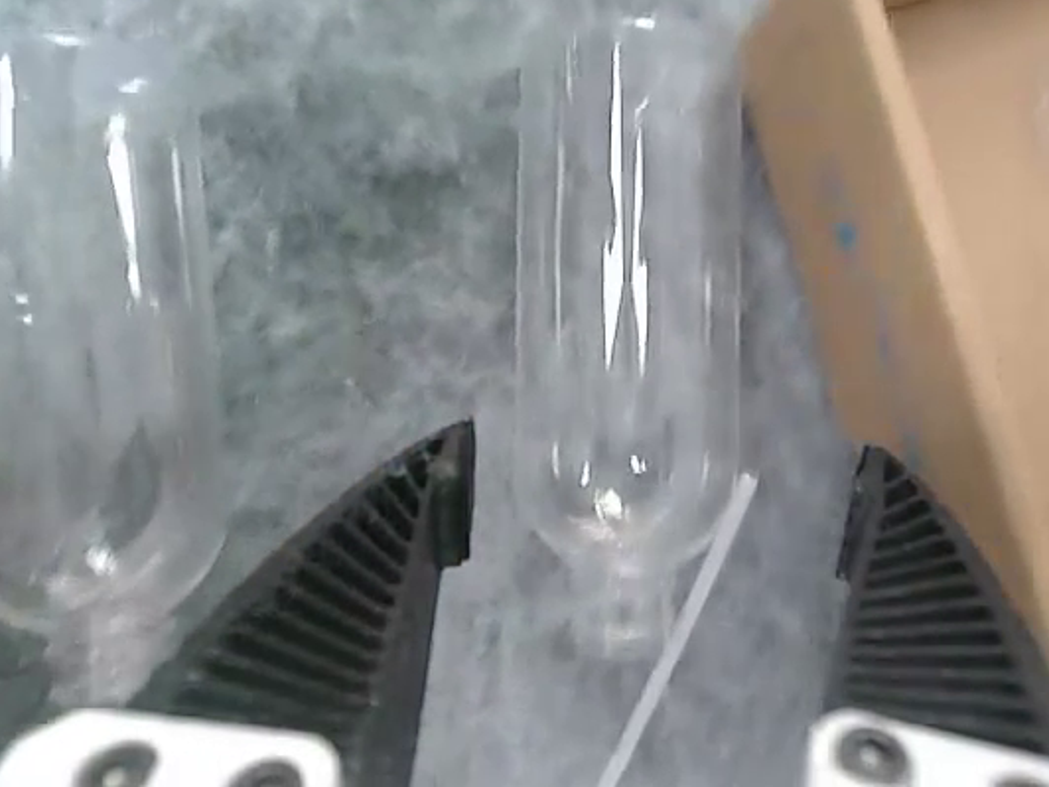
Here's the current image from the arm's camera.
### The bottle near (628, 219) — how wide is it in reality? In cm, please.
5.1

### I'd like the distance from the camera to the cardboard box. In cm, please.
22.1

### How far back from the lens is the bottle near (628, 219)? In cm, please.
20.2

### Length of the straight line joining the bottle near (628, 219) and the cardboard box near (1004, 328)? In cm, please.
9.9

